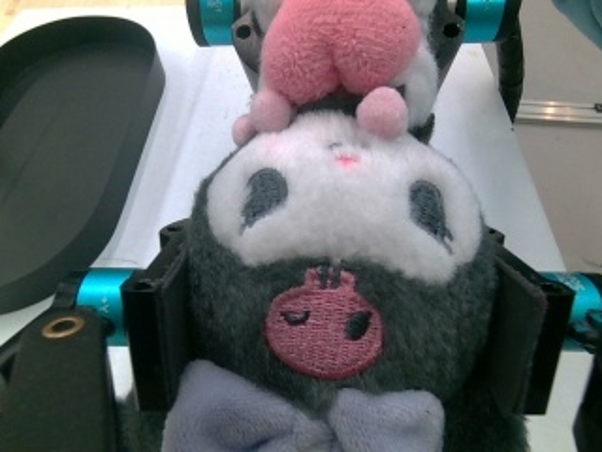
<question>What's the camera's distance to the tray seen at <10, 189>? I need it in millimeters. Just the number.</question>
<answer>306</answer>
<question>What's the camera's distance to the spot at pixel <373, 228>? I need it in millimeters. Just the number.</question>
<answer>59</answer>
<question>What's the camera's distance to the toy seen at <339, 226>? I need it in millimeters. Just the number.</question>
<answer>59</answer>
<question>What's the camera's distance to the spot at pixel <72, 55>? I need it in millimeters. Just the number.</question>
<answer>397</answer>
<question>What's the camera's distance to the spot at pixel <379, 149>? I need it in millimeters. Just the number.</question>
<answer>65</answer>
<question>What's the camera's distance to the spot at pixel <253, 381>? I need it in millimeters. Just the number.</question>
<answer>62</answer>
